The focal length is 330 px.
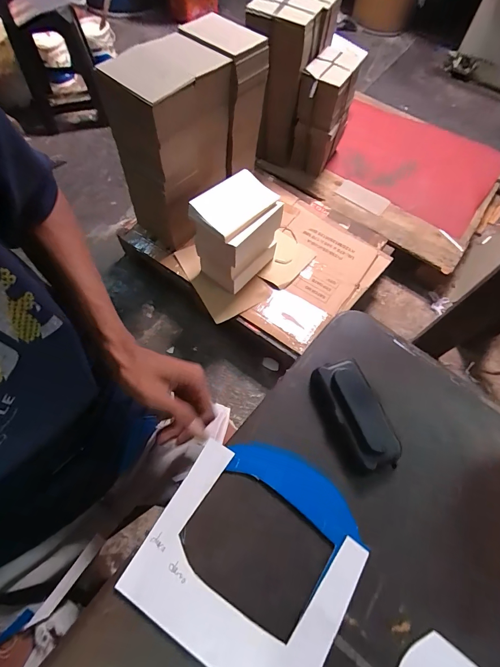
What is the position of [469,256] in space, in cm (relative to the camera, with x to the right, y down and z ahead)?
(98.7, -34.7, 149.1)

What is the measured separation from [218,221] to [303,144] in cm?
75.5

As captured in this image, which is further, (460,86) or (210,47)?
(460,86)

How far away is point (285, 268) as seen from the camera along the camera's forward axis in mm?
1221

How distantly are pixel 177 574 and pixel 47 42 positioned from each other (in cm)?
236.0

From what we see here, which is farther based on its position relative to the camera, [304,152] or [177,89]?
[304,152]

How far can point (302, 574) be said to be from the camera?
27.6 cm

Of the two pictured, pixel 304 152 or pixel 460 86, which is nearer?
pixel 304 152

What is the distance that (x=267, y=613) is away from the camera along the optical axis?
0.26 m

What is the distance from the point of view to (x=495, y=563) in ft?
0.94

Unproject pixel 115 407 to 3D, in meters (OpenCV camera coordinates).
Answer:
(-0.161, 0.088, 0.395)

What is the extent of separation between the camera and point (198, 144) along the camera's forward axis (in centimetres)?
98.6

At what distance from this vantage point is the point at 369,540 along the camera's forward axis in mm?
288

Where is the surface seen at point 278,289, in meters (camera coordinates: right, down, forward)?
(0.101, -0.155, 1.172)

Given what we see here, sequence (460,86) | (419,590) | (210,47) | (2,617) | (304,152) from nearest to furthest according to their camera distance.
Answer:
(419,590), (2,617), (210,47), (304,152), (460,86)

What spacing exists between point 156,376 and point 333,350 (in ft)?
0.63

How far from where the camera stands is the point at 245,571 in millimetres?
274

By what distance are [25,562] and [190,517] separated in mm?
245

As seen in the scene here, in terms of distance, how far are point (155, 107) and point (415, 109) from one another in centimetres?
200.0

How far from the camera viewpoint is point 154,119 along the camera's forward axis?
2.736 ft

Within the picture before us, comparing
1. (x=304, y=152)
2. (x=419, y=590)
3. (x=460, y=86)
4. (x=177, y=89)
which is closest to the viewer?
(x=419, y=590)

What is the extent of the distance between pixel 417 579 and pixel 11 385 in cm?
37.7

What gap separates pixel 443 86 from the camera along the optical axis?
6.589ft
